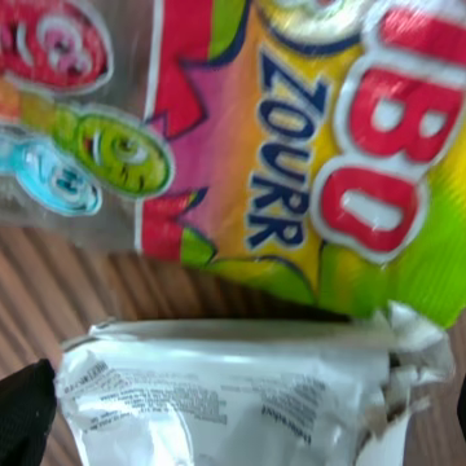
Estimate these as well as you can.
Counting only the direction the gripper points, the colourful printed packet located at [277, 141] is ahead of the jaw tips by 0.9 centimeters.
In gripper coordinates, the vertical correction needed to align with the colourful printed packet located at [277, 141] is 5.3 centimeters up.
